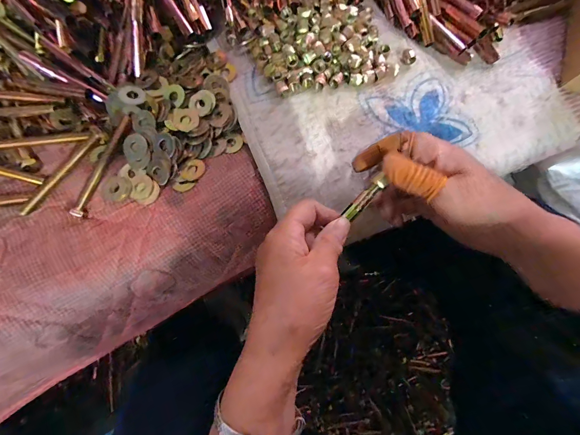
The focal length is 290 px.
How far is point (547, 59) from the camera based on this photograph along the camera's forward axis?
1.081 ft

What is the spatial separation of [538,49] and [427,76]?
0.152 meters

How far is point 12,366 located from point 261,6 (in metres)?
0.432

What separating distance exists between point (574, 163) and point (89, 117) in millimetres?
536

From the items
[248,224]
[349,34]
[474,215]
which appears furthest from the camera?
[349,34]

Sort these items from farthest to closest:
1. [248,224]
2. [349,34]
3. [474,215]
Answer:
[349,34] → [248,224] → [474,215]

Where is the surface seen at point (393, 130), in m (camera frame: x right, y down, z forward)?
(0.105, -0.089, 0.292)

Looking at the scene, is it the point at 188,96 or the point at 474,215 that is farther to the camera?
the point at 188,96

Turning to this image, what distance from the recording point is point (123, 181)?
0.908 ft

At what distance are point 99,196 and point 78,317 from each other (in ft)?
0.373

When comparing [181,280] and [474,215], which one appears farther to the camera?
[181,280]

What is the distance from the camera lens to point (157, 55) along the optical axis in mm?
302

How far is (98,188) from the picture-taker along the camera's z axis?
27.4cm

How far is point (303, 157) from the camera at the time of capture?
0.279 metres

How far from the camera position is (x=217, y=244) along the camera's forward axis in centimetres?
27.4

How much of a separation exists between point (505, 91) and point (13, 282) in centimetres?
51.6

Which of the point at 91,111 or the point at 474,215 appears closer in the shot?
the point at 474,215

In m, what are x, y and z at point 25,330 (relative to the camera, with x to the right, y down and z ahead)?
(-0.234, 0.100, 0.255)

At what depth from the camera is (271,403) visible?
0.580 ft

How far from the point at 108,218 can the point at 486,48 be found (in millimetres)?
442

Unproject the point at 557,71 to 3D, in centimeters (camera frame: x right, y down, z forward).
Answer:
(29.9, -16.4, 32.3)

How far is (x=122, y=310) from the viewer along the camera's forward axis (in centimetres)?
27.8

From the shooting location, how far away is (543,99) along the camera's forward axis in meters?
0.314
